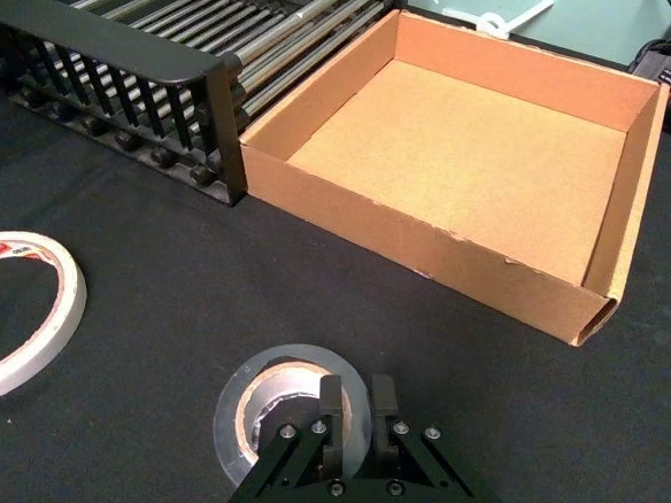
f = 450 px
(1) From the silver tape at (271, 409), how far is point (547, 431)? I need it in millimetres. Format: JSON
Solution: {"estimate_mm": 116}
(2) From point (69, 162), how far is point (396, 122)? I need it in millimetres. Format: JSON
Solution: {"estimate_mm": 223}
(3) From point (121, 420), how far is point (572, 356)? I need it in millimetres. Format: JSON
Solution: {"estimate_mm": 204}
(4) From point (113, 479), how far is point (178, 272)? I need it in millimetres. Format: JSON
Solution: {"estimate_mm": 101}
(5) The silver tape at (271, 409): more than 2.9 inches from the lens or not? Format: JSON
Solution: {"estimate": true}
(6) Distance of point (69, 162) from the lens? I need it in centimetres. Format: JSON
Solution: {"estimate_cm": 29.7}
